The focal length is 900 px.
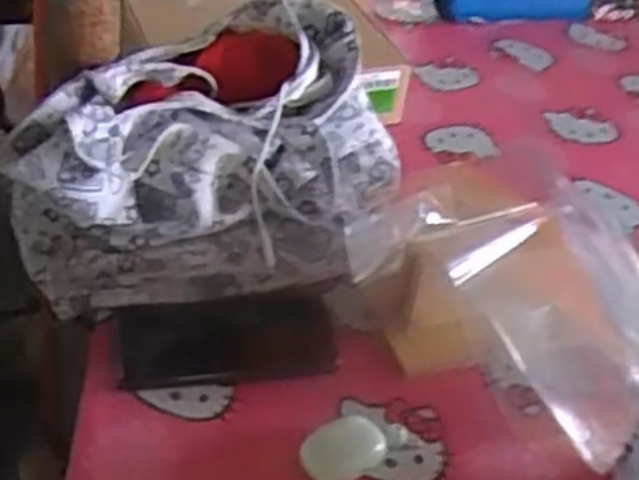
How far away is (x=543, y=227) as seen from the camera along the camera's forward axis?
717mm

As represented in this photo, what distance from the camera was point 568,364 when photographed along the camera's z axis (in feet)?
2.42

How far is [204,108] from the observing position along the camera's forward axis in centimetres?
70.7

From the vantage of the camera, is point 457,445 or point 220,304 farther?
point 220,304

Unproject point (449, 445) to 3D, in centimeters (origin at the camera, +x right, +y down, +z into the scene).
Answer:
(9.0, 14.3, 64.4)

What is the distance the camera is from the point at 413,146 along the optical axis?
3.145 feet

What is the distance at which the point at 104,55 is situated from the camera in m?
0.71

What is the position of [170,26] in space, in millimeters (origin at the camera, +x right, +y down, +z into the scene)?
(-169, -243, 1010)

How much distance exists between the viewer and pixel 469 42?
3.772 ft

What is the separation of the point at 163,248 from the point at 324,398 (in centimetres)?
17.1

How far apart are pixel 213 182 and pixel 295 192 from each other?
7.8cm

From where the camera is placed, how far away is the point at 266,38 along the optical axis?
0.76m

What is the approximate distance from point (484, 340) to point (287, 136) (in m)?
0.22

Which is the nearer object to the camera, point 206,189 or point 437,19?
point 206,189

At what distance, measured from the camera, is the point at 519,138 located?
97.6 cm

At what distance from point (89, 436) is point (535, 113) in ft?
2.11

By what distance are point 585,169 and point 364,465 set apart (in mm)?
473

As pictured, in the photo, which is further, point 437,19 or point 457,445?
point 437,19

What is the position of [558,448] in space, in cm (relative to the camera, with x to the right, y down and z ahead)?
(16.5, 14.4, 64.2)

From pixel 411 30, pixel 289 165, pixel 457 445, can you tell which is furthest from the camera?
pixel 411 30

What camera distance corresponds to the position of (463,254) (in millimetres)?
685

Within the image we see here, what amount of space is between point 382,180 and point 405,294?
11.6 centimetres

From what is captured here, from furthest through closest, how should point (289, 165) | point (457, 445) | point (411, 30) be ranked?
point (411, 30) → point (289, 165) → point (457, 445)
